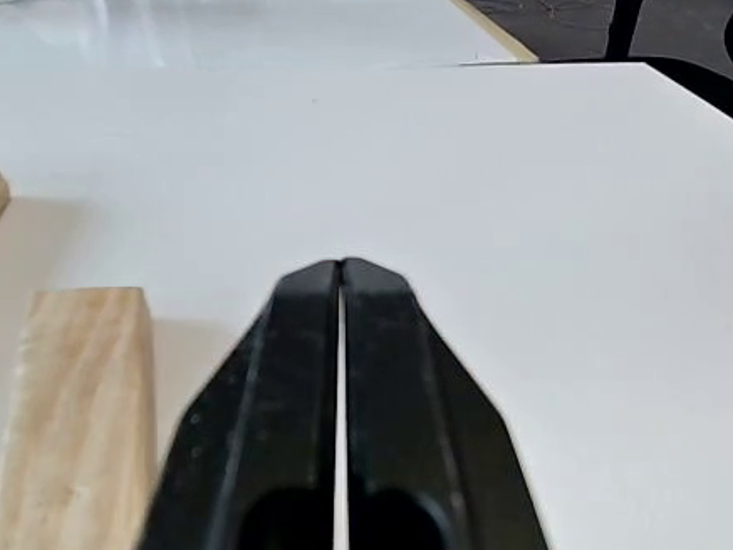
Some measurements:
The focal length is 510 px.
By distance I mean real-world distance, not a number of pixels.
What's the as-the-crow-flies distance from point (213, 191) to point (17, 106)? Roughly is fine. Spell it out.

sixteen centimetres

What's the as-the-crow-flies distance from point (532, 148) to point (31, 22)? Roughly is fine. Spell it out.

forty-two centimetres

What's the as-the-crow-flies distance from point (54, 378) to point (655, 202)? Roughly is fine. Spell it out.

twenty-eight centimetres

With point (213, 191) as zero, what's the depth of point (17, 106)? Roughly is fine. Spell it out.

five centimetres

